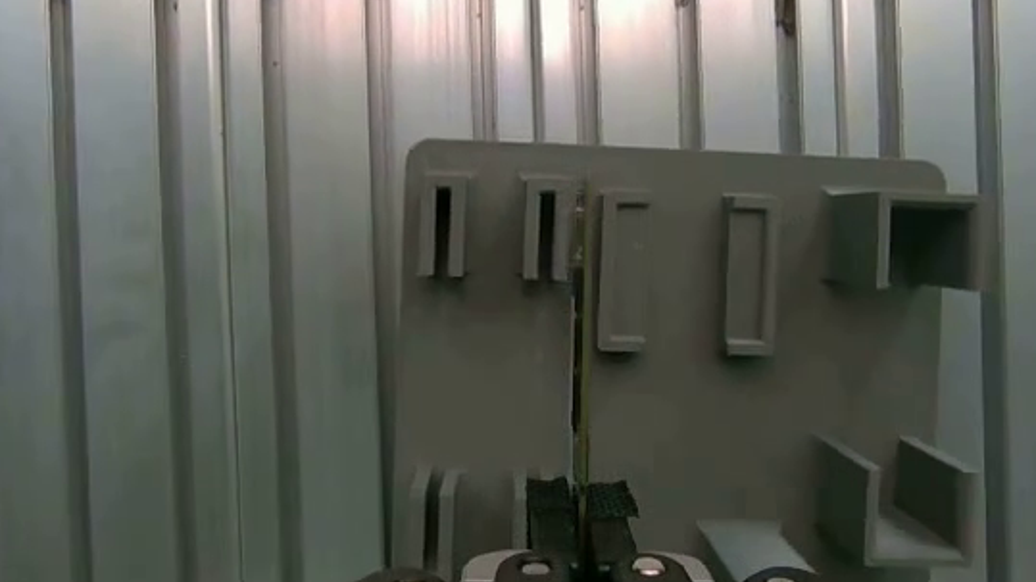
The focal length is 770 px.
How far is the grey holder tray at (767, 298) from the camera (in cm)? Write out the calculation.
True size ≈ 20.4 cm
Edge pixels: (398, 356), (934, 377)
Size in pixels = sqrt((934 - 398)^2 + (377 - 356)^2) = 536 px
Distance from the camera = focal length * true size / size in pixels = 770 * 20.4 / 536 = 29.3 cm
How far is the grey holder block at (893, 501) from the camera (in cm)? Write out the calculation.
True size ≈ 5.2 cm
Edge pixels: (818, 500), (974, 504)
Size in pixels = sqrt((974 - 818)^2 + (504 - 500)^2) = 156 px
Distance from the camera = focal length * true size / size in pixels = 770 * 5.2 / 156 = 25.7 cm
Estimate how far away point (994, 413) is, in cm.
29.8
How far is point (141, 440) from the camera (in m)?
0.286
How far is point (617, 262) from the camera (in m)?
0.277
